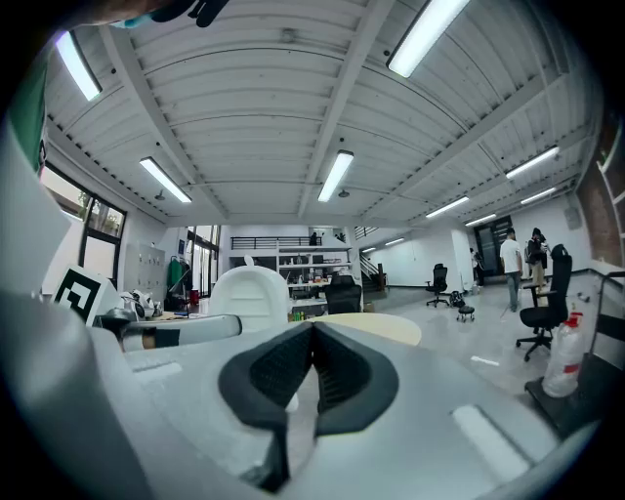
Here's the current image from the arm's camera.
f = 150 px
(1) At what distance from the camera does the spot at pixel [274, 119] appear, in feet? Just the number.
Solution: 4.3
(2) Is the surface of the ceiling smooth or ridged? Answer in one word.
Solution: Ridged
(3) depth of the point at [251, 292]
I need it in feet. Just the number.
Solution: 0.5
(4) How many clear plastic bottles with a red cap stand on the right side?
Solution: Just one
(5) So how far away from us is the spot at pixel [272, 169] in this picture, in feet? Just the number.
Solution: 7.1
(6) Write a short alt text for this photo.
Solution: A fisheye view past a gripper's dark jaws into a bright workshop with office chairs, shelves and people in the background.
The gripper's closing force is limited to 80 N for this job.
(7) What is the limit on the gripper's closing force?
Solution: 80 N
